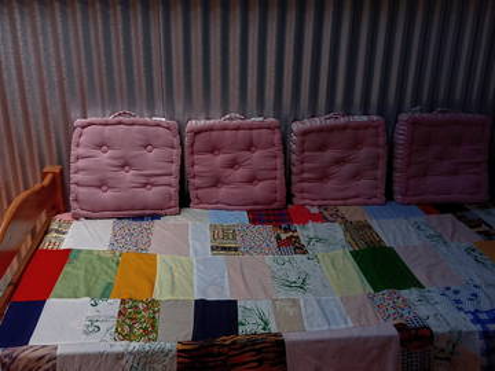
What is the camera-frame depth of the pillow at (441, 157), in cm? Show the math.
Opposite edges: (393, 158), (488, 157)
True span across the line of sight: about 41.8 cm
Span in the image = sqrt((488 - 393)^2 + (158 - 157)^2) = 95 px
Focal length: about 520 px
Depth = focal length * true span / span in the image = 520 * 41.8 / 95 = 228.8 cm
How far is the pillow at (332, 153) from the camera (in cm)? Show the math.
Opposite edges: (289, 159), (387, 159)
True span across the line of sight: about 40.8 cm
Span in the image = 387 - 289 = 98 px
Depth = focal length * true span / span in the image = 520 * 40.8 / 98 = 216.5 cm
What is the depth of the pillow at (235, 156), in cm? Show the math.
Opposite edges: (184, 162), (284, 162)
True span across the line of sight: about 41.8 cm
Span in the image = 284 - 184 = 100 px
Depth = focal length * true span / span in the image = 520 * 41.8 / 100 = 217.4 cm
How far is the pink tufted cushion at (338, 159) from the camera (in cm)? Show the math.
Opposite edges: (290, 159), (387, 159)
True span across the line of sight: about 40.7 cm
Span in the image = 387 - 290 = 97 px
Depth = focal length * true span / span in the image = 520 * 40.7 / 97 = 218.2 cm
